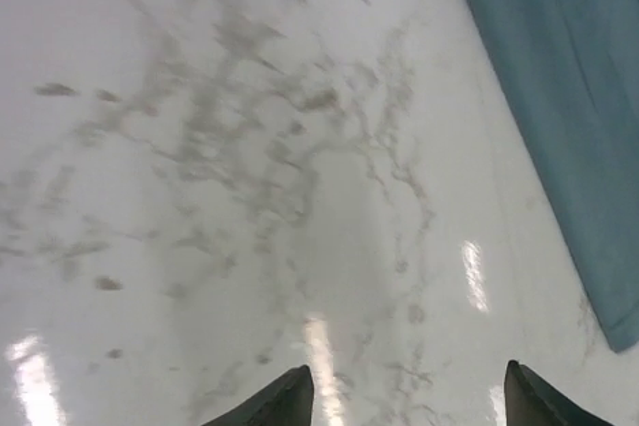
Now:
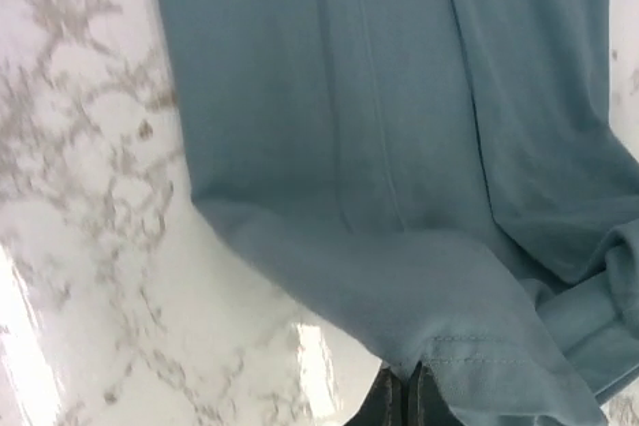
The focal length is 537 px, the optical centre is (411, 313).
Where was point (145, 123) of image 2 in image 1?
[298, 121]
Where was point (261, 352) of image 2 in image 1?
[387, 322]
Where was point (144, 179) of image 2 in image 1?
[296, 166]
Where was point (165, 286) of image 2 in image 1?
[311, 257]
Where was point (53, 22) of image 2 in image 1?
[235, 43]
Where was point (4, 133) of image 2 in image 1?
[195, 125]
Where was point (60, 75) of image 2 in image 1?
[238, 82]
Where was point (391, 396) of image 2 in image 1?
on the gripper
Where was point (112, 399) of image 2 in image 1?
[266, 358]
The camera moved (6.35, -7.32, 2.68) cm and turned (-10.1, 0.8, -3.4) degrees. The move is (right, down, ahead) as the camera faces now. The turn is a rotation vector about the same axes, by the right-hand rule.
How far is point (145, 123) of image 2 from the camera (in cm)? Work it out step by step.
In image 1: (298, 121)
Lens distortion: small
With the camera's turn undone = (298, 121) rotated by (10.1, -0.8, 3.4) degrees = (296, -2)
Parallax in x = 296 - 145 = 151 px
Pixels from centre = 296 - 411 = -115 px
Depth = (focal length · move right - pixels from centre · move ahead) / parallax = (537 · 6.35 - (-115) · 2.68) / 151 = (3409.95 - (-308.2)) / 151 = 3718.15 / 151 = 24.6 cm
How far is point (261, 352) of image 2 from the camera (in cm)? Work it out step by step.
In image 1: (387, 322)
Lens distortion: small
With the camera's turn undone = (387, 322) rotated by (10.1, -0.8, 3.4) degrees = (381, 225)
Parallax in y = 225 - 352 = -127 px
Pixels from centre = 225 - 313 = -88 px
Depth = (focal length · move down - pixels from centre · move ahead) / parallax = (537 · (-7.32) - (-88) · 2.68) / (-127) = (-3930.84 - (-235.84)) / (-127) = -3695 / (-127) = 29.1 cm
